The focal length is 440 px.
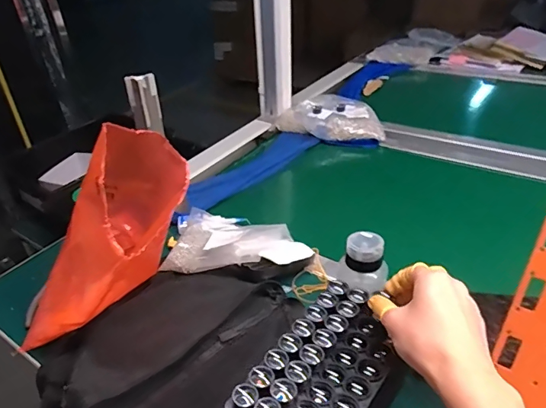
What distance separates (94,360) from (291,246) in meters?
0.324

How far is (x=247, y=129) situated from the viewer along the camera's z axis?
111.2 centimetres

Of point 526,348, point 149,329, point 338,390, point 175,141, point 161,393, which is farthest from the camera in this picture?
point 175,141

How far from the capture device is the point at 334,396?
1.242ft

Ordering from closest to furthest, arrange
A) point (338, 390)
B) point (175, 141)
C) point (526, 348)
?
1. point (338, 390)
2. point (526, 348)
3. point (175, 141)

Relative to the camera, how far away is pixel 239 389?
371 mm

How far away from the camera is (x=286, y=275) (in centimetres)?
64.5

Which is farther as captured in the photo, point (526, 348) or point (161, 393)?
point (161, 393)

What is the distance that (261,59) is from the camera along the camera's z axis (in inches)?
44.80

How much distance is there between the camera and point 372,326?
447mm

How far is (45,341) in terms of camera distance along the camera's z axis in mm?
540

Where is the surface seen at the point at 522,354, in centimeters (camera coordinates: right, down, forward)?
(23.4, 14.3, 42.7)

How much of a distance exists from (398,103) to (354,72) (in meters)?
0.166

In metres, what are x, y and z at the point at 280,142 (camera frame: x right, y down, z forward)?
(0.014, -0.142, 1.060)

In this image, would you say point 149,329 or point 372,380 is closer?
point 372,380

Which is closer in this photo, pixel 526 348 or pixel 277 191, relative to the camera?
pixel 526 348

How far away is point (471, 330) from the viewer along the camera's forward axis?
13.59 inches

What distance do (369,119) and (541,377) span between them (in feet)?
2.323

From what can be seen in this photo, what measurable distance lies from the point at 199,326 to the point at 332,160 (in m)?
0.606

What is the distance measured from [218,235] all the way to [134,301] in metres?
0.210

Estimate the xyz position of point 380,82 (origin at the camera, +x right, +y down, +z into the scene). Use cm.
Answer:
(29.8, -34.0, 132.4)

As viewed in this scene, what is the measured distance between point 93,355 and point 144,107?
15.72 inches

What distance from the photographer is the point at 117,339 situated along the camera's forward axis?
0.508 m
